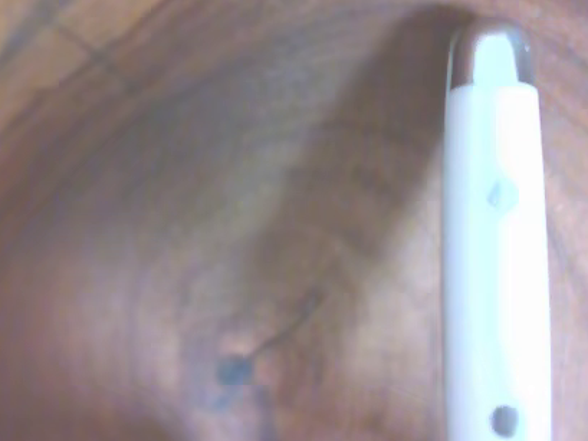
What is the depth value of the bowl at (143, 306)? 16.6 cm
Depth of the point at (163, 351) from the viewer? 16.8 cm
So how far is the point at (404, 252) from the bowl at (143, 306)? 5.1 cm
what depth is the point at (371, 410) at 17.0 cm
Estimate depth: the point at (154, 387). 16.8 cm
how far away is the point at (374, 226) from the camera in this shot 16.6 cm
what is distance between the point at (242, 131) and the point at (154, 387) 5.3 cm
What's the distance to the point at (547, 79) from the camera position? 16.2 cm
